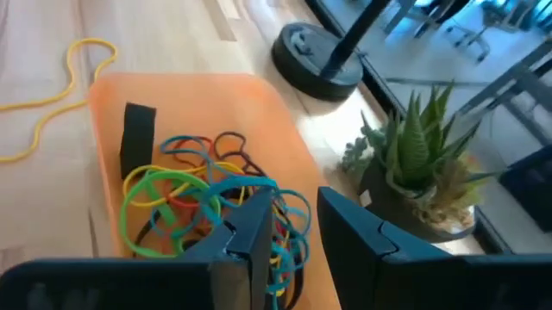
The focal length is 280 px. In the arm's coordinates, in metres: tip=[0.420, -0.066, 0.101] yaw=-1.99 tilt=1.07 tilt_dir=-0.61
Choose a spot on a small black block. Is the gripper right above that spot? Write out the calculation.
Small black block: pixel (138, 138)
Spot straight below the gripper: (234, 278)
Gap right in the picture ~ -0.081 m
Gap up in the picture ~ 0.067 m
Picture right, in the arm's axes = (cos(yaw), sin(yaw)) = (cos(-1.99), sin(-1.99)) = (-0.407, -0.913)
Picture up, in the arm's axes = (-sin(yaw), cos(yaw)) = (0.913, -0.407)
Move = gap right * picture right + gap up * picture up = -0.081 * (-0.407, -0.913) + 0.067 * (0.913, -0.407) = (0.094, 0.047) m
New position = tip + move = (0.420, -0.066) + (0.094, 0.047) = (0.514, -0.019) m
Length of the move = sqrt(0.094**2 + 0.047**2) = 0.105 m
Lined up (within 0.02 m)? 0.105 >= 0.02, so no
